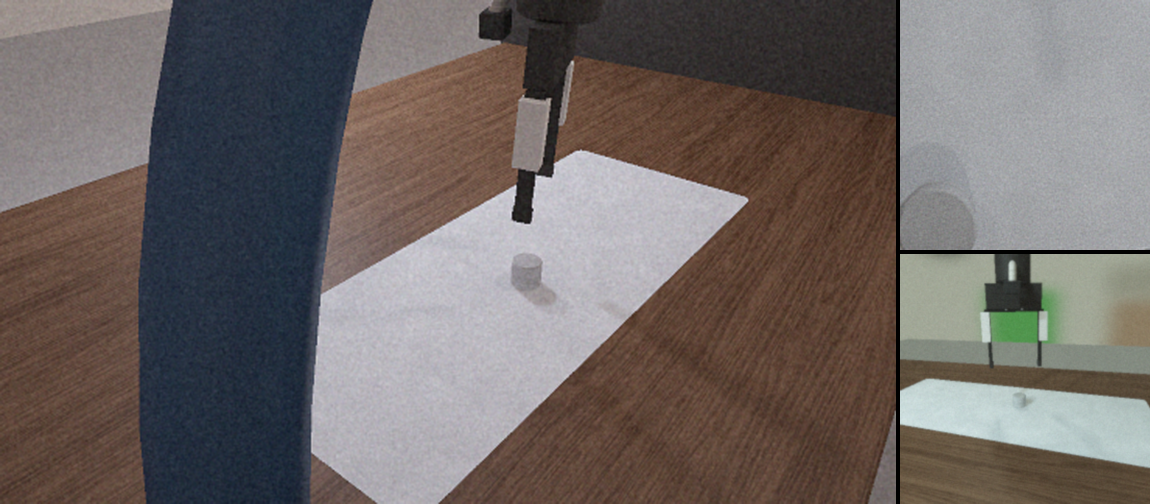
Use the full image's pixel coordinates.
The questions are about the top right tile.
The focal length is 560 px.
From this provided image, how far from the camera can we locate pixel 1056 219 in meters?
0.26

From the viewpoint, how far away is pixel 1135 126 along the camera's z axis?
26.1 cm

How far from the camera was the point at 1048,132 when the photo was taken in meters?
0.26

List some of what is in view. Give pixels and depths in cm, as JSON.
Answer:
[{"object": "cylinder", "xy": [938, 225], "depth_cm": 22.4}]

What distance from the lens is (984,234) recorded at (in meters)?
0.26

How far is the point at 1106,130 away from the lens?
0.26 meters
